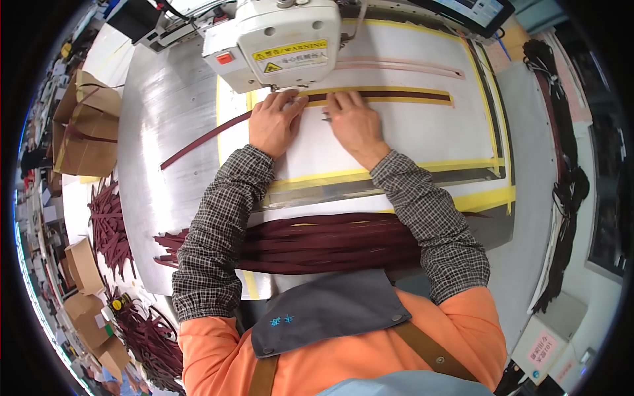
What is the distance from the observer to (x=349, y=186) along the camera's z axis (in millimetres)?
419

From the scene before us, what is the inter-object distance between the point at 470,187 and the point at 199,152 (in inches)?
26.17

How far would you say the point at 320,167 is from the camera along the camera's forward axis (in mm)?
405

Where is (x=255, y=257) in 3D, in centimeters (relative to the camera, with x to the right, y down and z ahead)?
(-14.1, 10.4, 38.6)

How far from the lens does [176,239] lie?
0.380 metres

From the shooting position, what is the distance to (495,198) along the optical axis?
41.7 centimetres

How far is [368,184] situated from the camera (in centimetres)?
42.5

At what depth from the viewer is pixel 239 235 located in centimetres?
33.8

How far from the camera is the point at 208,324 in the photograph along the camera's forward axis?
21.4cm

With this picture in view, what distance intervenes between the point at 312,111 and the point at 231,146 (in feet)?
0.612

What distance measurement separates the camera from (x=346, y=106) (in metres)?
0.334

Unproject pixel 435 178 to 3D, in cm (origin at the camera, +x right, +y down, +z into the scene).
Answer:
(26.3, -6.7, 42.4)

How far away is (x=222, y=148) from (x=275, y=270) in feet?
0.932

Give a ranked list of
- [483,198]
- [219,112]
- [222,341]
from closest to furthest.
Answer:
1. [222,341]
2. [219,112]
3. [483,198]

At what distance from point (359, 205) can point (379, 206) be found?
41 mm

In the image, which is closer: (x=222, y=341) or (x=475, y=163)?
(x=222, y=341)

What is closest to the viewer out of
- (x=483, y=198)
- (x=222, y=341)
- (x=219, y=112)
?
(x=222, y=341)

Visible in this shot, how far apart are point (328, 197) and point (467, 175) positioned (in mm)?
365

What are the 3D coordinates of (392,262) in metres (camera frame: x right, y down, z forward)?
(0.154, 0.125, 0.429)

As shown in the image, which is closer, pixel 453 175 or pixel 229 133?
pixel 229 133

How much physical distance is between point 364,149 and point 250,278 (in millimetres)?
377

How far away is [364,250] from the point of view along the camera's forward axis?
409mm

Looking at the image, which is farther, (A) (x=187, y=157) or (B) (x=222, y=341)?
(A) (x=187, y=157)
